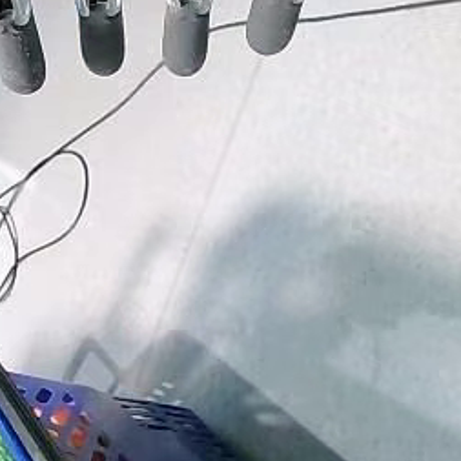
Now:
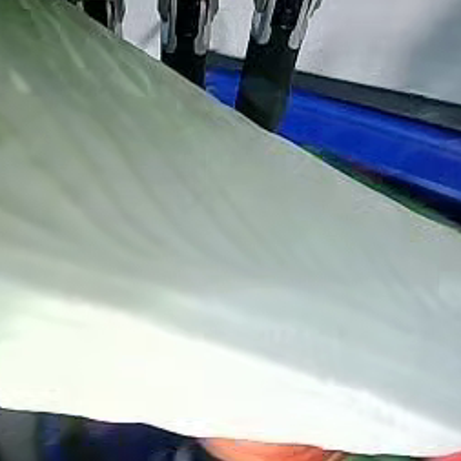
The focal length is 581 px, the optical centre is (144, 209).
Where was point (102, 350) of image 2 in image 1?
out of view
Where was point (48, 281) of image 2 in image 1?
out of view
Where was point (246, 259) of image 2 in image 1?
out of view
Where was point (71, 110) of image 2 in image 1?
out of view
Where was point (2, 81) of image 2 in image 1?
out of view
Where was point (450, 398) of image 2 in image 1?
out of view
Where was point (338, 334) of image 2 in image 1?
out of view
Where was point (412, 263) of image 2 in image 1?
out of view
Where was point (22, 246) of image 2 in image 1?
out of view
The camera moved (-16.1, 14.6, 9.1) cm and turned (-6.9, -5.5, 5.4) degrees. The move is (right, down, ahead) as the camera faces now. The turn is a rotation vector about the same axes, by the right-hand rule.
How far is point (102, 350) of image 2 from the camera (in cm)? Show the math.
Same point in image 1: out of view, so can't triangulate
Estimated depth ≈ 10.9 cm
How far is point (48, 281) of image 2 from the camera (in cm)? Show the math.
Same point in image 1: out of view, so can't triangulate
Estimated depth ≈ 9.7 cm
